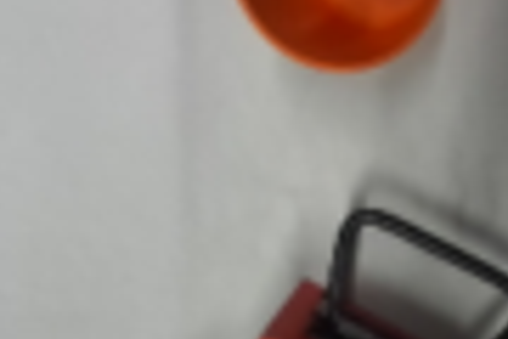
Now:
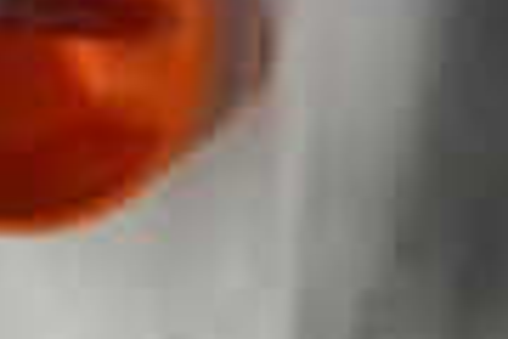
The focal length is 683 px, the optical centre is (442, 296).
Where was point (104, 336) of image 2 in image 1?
[327, 158]
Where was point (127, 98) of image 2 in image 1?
[351, 5]
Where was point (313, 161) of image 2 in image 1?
[463, 43]
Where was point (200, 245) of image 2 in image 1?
[390, 99]
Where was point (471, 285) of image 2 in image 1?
out of view
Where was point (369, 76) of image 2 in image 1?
out of view
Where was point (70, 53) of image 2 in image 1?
out of view
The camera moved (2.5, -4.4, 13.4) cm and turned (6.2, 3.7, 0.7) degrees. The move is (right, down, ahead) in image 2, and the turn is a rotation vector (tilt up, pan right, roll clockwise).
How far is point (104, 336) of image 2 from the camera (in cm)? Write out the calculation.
Same point in image 1: (327, 158)
Lens distortion: small
Without the rotation = (327, 158) rotated by (-6.2, -3.7, -0.7) degrees = (282, 234)
Parallax in x = 282 - 104 = 178 px
Pixels from centre = 282 - 442 = -160 px
Depth = (focal length * move right - pixels from centre * move ahead) / parallax = (683 * 2.5 - (-160) * 13.4) / 178 = (1707.5 - (-2144)) / 178 = 3851.5 / 178 = 21.6 cm
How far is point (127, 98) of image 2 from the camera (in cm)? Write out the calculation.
Same point in image 1: (351, 5)
Lens distortion: small
Without the rotation = (351, 5) rotated by (-6.2, -3.7, -0.7) degrees = (307, 88)
Parallax in x = 307 - 127 = 180 px
Pixels from centre = 307 - 442 = -135 px
Depth = (focal length * move right - pixels from centre * move ahead) / parallax = (683 * 2.5 - (-135) * 13.4) / 180 = (1707.5 - (-1809)) / 180 = 3516.5 / 180 = 19.5 cm
